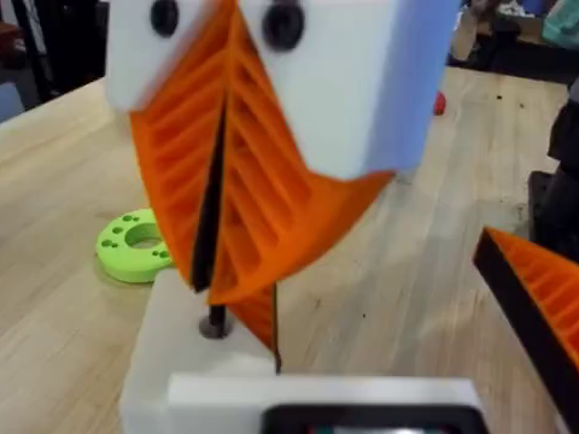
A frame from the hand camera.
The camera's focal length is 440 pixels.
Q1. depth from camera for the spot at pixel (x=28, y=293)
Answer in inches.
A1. roughly 14.5 in

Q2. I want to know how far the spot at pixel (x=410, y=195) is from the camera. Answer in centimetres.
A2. roughly 52.0 cm

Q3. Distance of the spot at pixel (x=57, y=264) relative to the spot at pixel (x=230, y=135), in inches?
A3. roughly 13.4 in

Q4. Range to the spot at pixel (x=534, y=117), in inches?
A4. roughly 28.3 in

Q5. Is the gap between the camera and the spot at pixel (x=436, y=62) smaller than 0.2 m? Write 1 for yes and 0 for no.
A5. 1

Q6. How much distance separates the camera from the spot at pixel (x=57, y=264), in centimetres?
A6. roughly 39.6 cm

